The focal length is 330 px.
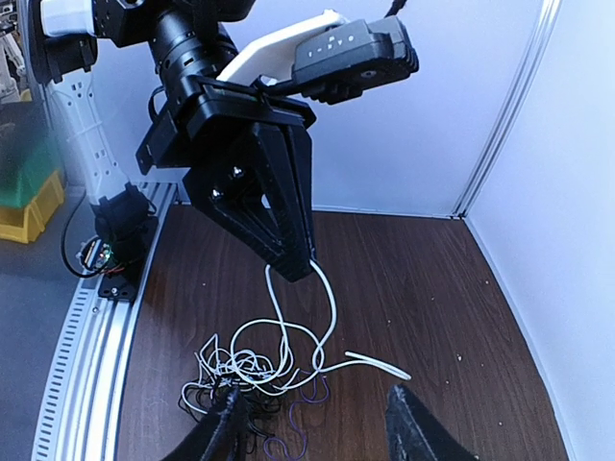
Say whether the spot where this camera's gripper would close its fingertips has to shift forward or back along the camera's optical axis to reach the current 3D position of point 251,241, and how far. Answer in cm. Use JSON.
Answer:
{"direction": "forward", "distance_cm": 8.1}

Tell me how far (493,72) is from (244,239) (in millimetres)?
667

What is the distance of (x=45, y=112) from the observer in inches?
18.56

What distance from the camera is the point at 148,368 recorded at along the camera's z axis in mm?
396

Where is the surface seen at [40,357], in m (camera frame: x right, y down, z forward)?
(-0.418, 0.199, 0.352)

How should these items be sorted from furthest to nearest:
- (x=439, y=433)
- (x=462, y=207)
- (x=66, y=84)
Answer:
(x=462, y=207) > (x=66, y=84) > (x=439, y=433)

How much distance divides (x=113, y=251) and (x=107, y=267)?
0.038m

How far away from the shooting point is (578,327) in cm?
42.8

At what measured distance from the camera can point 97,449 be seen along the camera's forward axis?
0.291 meters

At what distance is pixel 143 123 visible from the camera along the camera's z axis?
590mm

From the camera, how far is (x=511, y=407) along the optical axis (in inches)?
16.58

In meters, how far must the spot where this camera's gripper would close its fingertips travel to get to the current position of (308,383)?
0.376

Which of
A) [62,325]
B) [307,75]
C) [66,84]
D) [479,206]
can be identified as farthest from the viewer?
[479,206]

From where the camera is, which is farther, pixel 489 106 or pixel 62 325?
pixel 489 106

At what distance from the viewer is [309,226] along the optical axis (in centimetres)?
17.0

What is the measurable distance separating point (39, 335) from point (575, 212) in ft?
3.102

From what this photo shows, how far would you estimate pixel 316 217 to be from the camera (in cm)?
68.8

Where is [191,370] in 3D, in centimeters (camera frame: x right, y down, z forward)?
(-17.1, 20.1, 41.1)

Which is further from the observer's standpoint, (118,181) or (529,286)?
(529,286)

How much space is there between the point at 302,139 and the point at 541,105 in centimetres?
64.1

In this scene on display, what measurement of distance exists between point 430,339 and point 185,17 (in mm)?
548

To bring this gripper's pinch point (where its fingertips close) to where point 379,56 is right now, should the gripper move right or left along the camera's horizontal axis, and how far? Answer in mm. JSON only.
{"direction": "right", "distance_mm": 24}

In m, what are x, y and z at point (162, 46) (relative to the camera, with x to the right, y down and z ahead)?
(-0.097, -0.118, 0.174)

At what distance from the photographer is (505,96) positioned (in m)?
0.606

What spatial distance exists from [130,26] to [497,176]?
30.28 inches

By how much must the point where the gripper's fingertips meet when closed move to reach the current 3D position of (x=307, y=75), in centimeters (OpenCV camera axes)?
(-0.3, -12.0, 3.8)

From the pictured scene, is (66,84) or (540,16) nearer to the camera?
(66,84)
